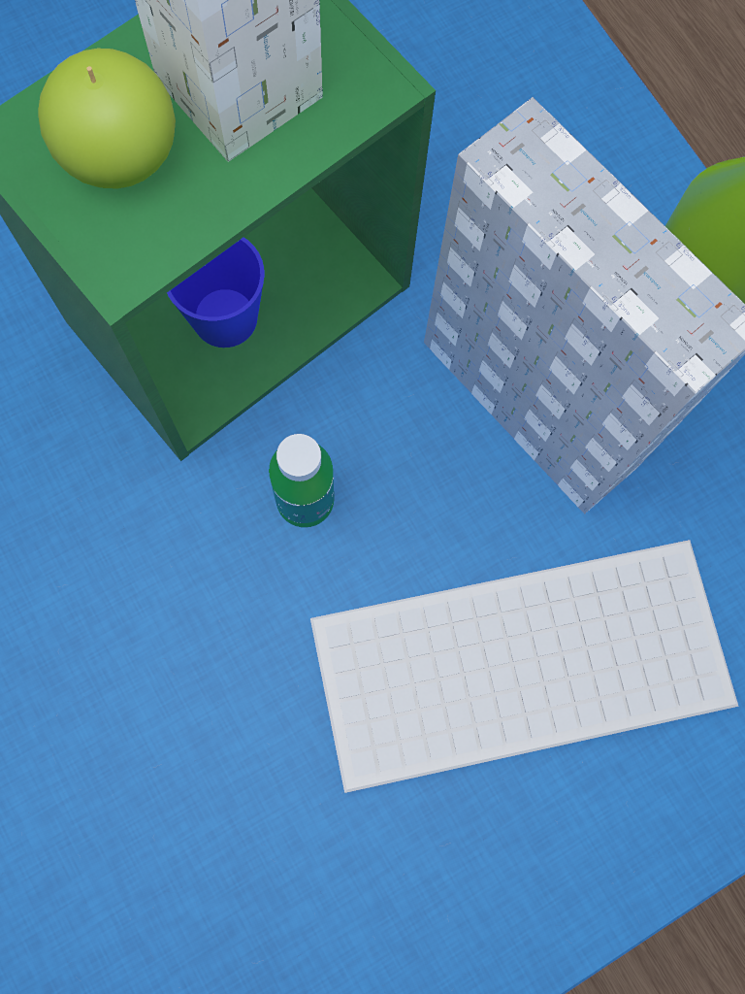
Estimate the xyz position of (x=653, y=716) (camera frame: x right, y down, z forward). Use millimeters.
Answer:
(209, 163, 785)

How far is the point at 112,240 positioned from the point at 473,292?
0.248 meters

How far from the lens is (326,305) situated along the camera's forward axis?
86.9 centimetres

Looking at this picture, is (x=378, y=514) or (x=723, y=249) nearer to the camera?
(x=723, y=249)

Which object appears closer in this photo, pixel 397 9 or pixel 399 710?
pixel 399 710

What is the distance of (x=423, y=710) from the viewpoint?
0.782 meters

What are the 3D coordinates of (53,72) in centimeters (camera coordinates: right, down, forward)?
(-17.0, -22.6, 56.3)

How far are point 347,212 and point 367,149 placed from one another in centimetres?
11.6

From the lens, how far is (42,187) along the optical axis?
1.996 feet

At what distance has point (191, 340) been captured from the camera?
0.858m

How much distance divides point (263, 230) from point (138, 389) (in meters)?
0.234

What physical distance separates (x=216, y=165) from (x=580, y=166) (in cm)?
21.0

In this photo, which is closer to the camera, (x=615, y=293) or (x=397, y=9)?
(x=615, y=293)

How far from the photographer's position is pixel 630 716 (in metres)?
0.785

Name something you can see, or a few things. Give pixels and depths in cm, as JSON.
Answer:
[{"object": "bottle", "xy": [302, 480], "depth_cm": 72.8}, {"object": "box", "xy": [573, 307], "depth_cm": 61.9}]

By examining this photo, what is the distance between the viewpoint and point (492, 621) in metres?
0.797

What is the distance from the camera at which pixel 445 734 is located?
2.542ft

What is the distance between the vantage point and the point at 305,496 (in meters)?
0.746
